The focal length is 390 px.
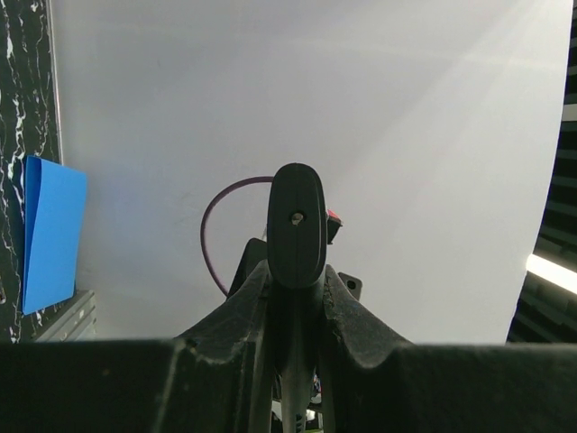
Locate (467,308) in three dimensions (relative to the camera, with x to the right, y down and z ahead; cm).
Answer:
(40.4, 20.8, 85.8)

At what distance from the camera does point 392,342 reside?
76mm

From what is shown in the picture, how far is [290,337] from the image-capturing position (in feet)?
0.324

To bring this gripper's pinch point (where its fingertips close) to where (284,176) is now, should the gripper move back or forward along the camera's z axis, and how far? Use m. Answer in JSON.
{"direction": "back", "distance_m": 0.049}

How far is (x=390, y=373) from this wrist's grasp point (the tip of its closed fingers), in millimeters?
116

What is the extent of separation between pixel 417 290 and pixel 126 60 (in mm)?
738

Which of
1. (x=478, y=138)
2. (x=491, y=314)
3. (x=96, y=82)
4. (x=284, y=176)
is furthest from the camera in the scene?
(x=491, y=314)

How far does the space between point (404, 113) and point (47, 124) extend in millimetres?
624

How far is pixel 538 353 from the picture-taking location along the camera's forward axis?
0.110ft

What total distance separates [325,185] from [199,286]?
33.1 cm

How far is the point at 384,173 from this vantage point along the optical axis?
779mm

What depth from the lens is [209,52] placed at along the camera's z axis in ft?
2.350

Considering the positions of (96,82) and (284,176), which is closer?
(284,176)

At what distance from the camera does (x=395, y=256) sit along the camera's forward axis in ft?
2.691

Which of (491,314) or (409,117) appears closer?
(409,117)

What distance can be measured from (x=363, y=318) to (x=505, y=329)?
95.4 centimetres

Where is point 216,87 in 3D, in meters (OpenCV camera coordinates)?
(-0.132, -0.238, 0.729)

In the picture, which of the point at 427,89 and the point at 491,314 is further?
the point at 491,314

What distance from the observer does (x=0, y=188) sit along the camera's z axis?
20.07 inches

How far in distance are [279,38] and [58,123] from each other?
1.363ft

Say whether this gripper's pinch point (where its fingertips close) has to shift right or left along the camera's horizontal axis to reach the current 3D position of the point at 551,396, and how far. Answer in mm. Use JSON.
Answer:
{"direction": "right", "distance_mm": 19}

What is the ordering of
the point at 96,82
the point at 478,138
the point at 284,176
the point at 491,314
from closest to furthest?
the point at 284,176 < the point at 96,82 < the point at 478,138 < the point at 491,314

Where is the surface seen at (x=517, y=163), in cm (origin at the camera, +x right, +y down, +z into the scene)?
(47.7, -11.0, 78.9)

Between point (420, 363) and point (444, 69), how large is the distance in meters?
0.823

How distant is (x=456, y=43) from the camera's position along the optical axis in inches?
28.90

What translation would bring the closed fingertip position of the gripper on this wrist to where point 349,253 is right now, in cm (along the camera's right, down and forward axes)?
(12.5, 5.7, 66.4)

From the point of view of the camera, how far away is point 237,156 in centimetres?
75.8
